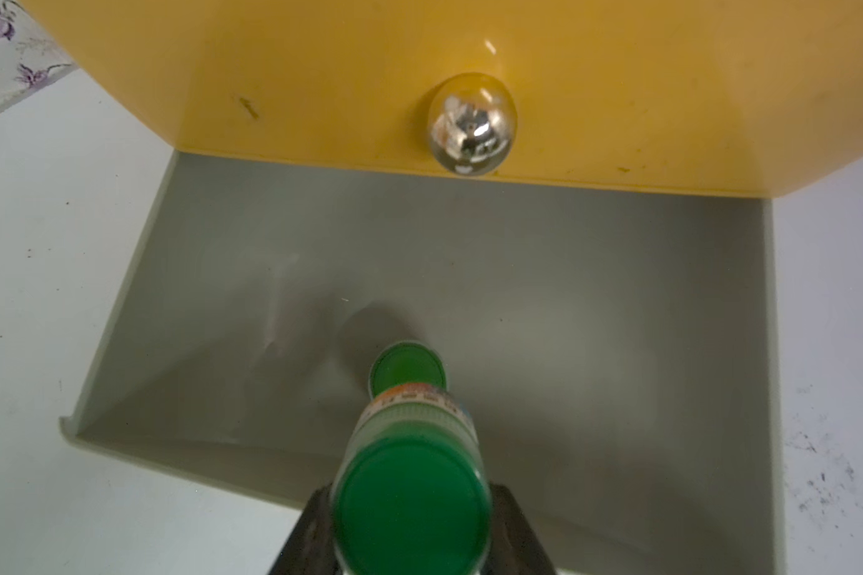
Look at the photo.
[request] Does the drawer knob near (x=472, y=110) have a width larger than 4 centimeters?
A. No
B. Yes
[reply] A
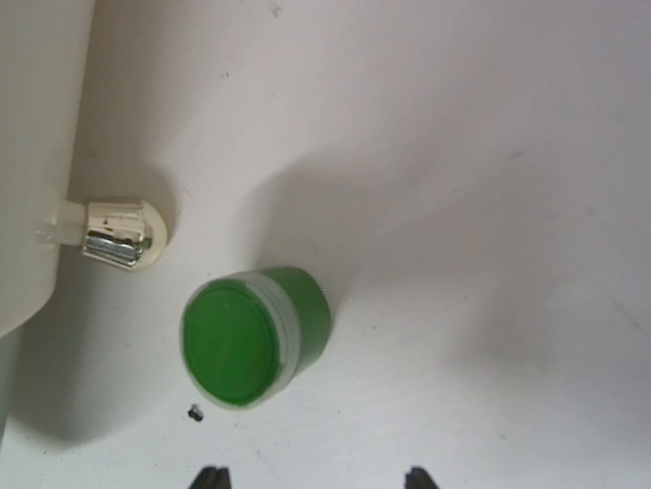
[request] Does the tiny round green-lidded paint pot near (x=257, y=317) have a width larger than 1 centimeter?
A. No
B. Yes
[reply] B
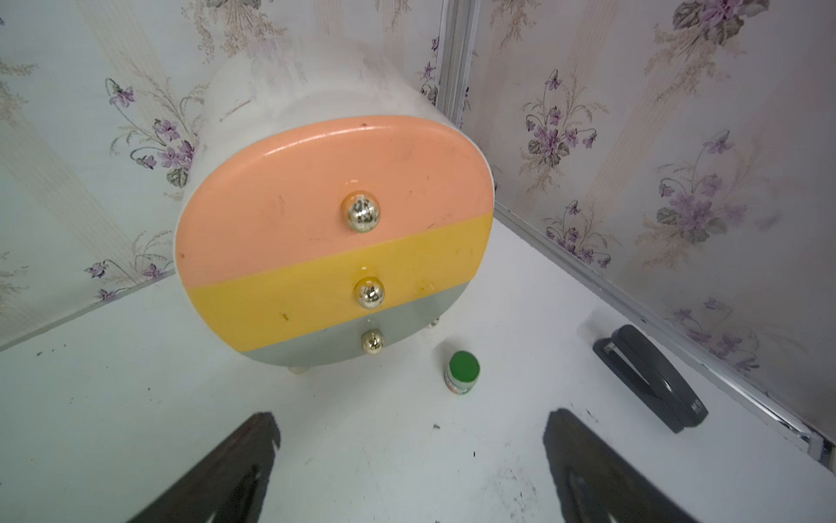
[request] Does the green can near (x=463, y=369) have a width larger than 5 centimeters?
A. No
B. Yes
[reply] A
